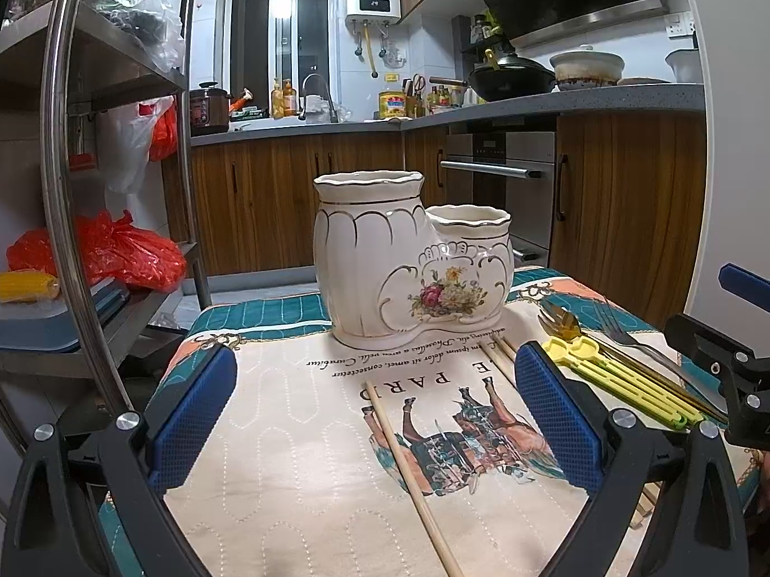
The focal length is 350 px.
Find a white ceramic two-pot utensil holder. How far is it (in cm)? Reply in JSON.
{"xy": [410, 254], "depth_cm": 24.4}
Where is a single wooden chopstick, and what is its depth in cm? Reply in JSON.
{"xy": [416, 490], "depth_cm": 13.8}
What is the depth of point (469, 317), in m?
0.280
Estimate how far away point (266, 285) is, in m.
1.692
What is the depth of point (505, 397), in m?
0.201
